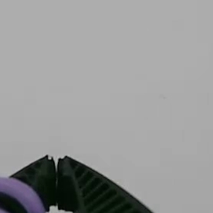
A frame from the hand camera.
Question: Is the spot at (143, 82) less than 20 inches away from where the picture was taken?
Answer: yes

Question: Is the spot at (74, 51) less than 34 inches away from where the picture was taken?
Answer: yes

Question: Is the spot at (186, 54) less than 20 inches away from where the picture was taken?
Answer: yes

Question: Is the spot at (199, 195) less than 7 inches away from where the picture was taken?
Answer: no

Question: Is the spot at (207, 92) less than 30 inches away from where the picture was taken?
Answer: yes

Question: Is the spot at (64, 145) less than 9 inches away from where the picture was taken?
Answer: no

